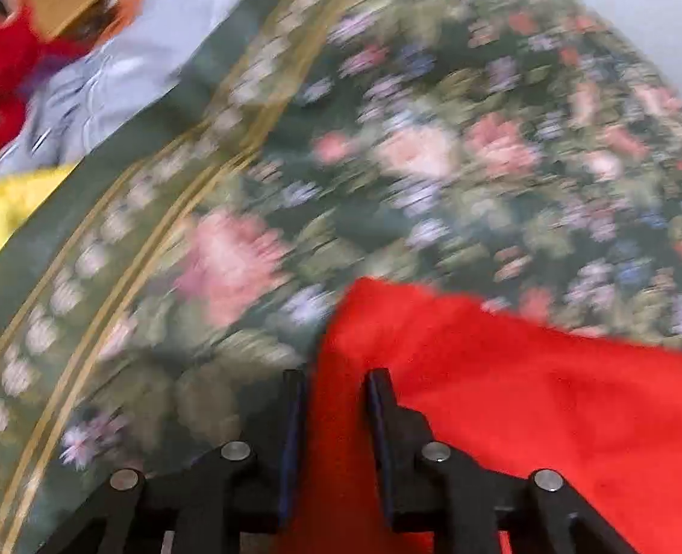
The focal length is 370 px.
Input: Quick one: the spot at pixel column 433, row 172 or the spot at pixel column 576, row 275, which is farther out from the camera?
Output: the spot at pixel column 433, row 172
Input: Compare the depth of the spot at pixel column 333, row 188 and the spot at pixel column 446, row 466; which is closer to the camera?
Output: the spot at pixel column 446, row 466
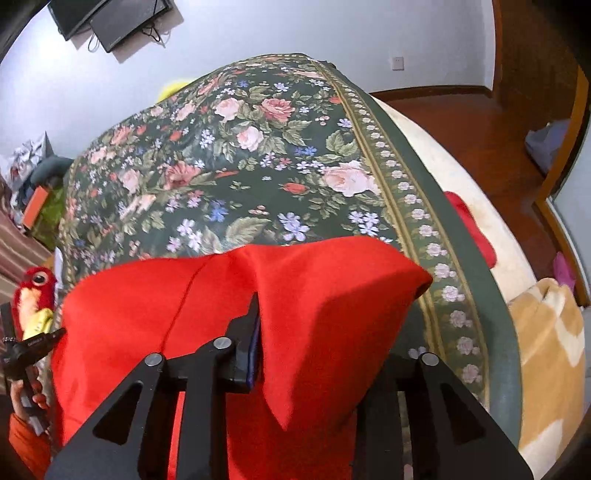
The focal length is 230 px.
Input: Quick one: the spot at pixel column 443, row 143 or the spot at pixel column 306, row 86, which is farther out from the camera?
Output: the spot at pixel column 443, row 143
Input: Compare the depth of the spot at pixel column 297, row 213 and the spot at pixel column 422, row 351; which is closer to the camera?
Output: the spot at pixel column 422, row 351
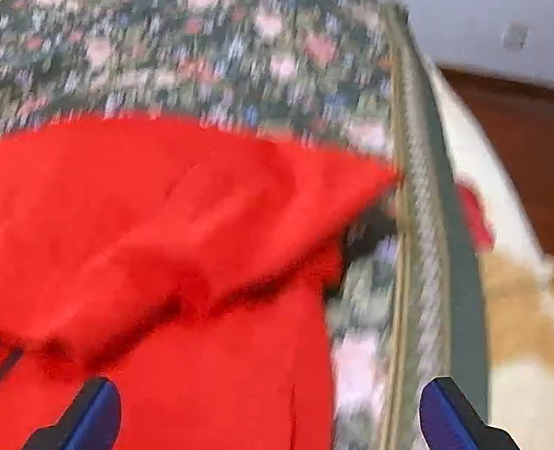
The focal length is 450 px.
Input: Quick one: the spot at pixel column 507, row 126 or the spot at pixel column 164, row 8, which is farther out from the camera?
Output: the spot at pixel column 507, row 126
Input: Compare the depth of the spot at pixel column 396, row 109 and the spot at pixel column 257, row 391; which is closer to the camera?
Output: the spot at pixel column 257, row 391
